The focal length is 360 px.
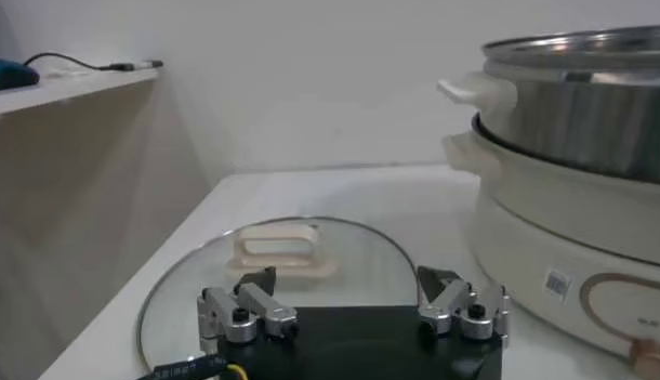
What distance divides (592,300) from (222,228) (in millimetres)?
430

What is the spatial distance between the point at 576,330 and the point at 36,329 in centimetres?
124.8

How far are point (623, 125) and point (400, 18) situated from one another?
1.435 ft

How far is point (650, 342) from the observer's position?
0.24m

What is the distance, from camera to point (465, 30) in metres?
0.57

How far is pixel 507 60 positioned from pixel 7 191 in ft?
3.26

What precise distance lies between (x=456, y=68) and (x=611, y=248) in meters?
0.43

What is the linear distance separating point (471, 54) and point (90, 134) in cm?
73.6

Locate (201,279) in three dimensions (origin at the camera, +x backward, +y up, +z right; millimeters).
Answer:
(-405, -103, -147)

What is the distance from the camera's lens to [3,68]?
0.43 meters

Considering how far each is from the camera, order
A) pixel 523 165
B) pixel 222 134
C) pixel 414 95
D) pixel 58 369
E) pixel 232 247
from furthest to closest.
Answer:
pixel 222 134, pixel 414 95, pixel 232 247, pixel 58 369, pixel 523 165

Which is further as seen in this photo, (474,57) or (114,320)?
(474,57)

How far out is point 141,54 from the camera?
2.095 ft

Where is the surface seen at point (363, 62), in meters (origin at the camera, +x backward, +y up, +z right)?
(-0.608, 0.218, 0.056)

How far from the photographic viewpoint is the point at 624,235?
0.24 metres

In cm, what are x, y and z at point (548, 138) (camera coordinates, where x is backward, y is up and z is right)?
(-25.2, 3.7, 15.6)

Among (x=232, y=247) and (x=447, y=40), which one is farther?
(x=447, y=40)

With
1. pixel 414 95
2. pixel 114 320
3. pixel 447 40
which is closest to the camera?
pixel 114 320

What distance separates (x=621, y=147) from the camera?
0.22 m

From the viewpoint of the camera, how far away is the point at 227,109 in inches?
26.22

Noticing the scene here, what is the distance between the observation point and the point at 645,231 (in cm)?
22.7

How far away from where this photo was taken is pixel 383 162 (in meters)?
0.68

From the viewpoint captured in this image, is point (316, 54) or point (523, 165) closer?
point (523, 165)
